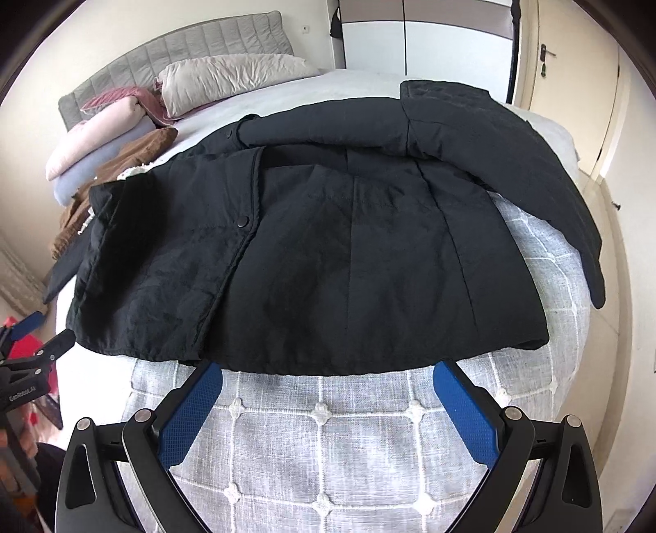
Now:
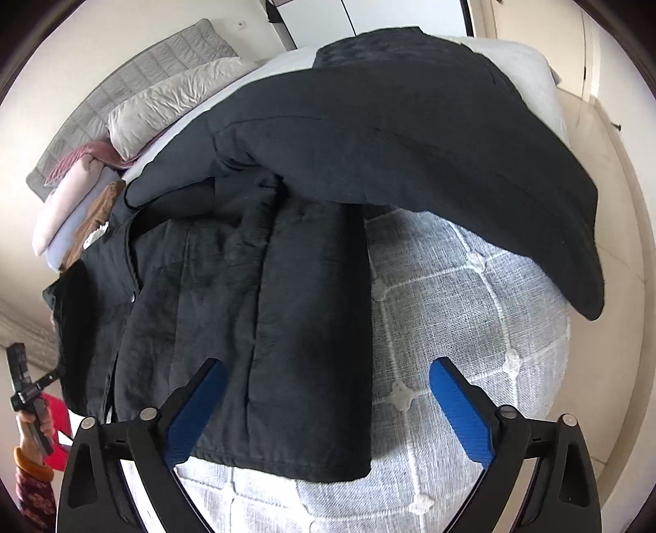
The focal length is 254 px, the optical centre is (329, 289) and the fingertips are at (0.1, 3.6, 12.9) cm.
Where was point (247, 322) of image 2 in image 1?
[451, 252]
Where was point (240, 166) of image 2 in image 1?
[412, 152]
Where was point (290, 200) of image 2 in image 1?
[440, 191]
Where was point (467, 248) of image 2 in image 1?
[546, 250]
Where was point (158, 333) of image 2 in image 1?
[327, 250]
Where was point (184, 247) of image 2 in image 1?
[352, 189]
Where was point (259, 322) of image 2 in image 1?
[460, 254]
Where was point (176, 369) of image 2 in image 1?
[362, 285]
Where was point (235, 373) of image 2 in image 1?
[449, 284]
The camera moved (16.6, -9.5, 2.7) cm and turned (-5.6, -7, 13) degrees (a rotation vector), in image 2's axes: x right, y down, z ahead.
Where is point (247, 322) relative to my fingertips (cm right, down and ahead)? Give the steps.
Match in image 1: (451, 252)
Lens distortion: too large to triangulate
Depth by eye ≈ 15.2 cm
Right of the camera ≈ -5.2 cm
Down from the camera ≈ 2.0 cm
From the fingertips = (right, down, depth) - fingertips = (-5.2, 2.0, 15.2) - (0.1, 3.6, 12.9) = (-5.3, -1.6, 2.3) cm
Between the fingers? no
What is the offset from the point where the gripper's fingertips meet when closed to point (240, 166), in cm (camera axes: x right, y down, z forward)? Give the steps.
Match in image 1: (412, 152)
Lens distortion: too large to triangulate
Depth by eye ≈ 20.0 cm
Right of the camera ≈ -8.1 cm
Down from the camera ≈ -11.2 cm
From the fingertips = (right, down, depth) - fingertips = (-8.1, -11.2, 20.0) - (0.1, 3.6, 12.9) = (-8.2, -14.8, 7.1) cm
Between the fingers? no
